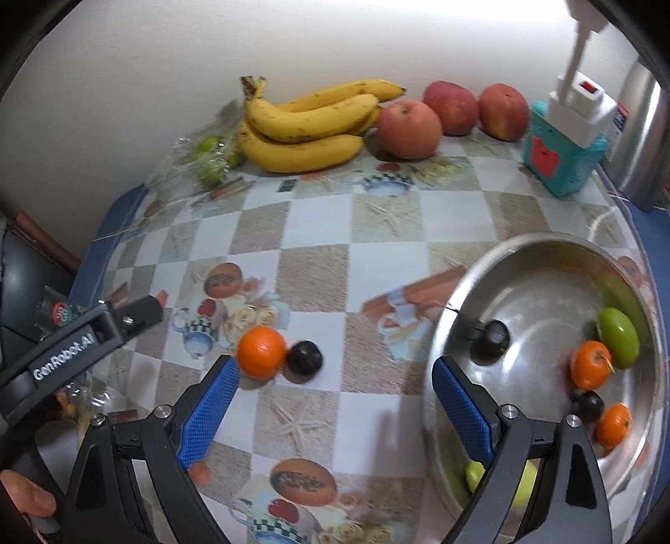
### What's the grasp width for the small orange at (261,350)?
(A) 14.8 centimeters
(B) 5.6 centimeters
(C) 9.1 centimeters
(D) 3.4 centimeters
D

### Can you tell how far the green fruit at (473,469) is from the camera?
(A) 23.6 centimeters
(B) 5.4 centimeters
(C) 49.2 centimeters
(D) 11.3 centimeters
D

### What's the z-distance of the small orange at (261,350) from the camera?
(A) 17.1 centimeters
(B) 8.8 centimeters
A

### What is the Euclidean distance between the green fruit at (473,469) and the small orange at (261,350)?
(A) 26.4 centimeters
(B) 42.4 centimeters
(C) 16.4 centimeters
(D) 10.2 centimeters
C

